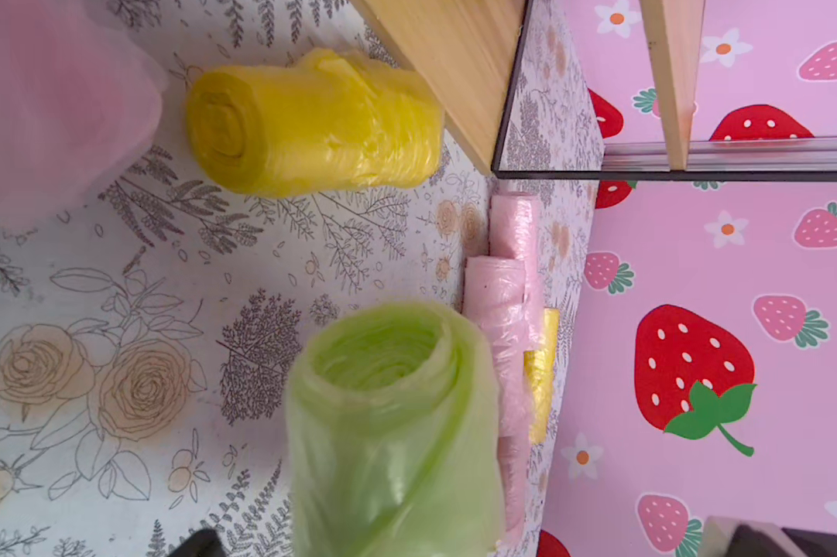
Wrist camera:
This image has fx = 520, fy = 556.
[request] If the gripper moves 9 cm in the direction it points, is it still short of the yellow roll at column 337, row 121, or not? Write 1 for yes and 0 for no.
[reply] 1
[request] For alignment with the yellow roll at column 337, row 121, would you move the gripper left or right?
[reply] left
